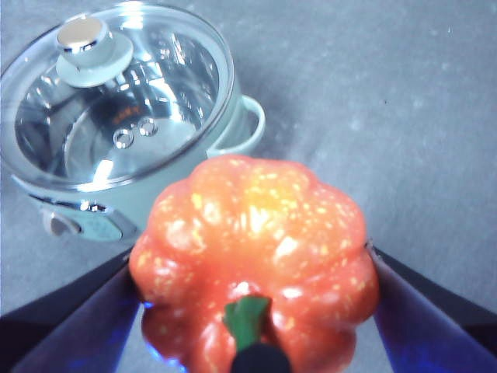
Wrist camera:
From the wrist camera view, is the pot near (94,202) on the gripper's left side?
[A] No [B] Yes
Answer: B
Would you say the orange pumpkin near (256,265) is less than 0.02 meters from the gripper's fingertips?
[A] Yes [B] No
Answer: B
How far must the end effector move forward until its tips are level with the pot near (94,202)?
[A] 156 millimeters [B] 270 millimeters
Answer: A
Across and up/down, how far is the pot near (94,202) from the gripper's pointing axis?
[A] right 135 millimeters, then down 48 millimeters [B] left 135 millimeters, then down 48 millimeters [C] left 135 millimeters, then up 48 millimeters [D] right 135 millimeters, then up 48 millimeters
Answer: B
